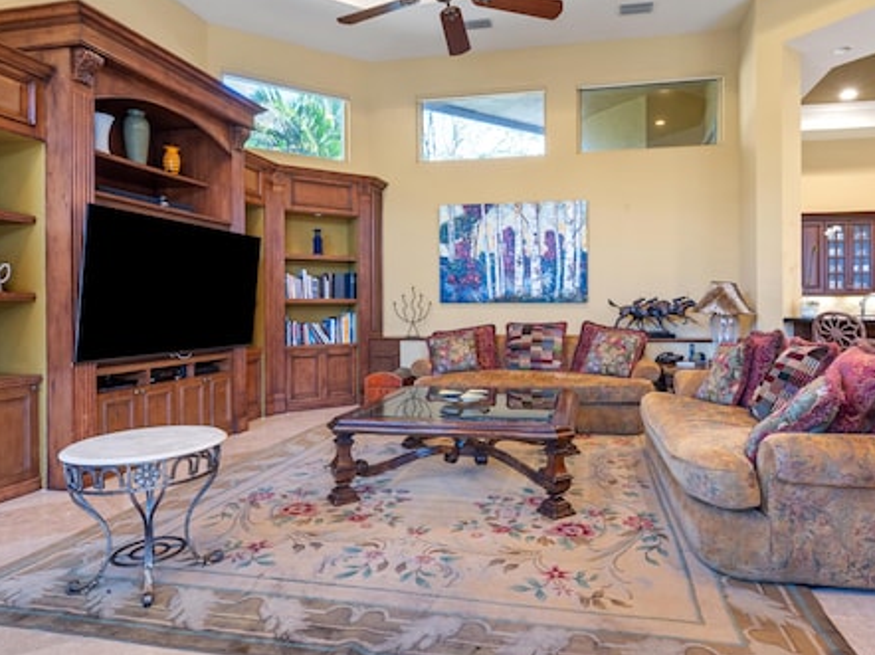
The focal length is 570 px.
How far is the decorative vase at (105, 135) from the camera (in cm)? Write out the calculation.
Edges: (105, 112), (100, 152)
Actual size ≈ 27.6 cm
Apparent size = √((105 - 100)² + (152 - 112)²) = 40 px
Depth = focal length × actual size / apparent size = 570 × 27.6 / 40 = 393.3 cm
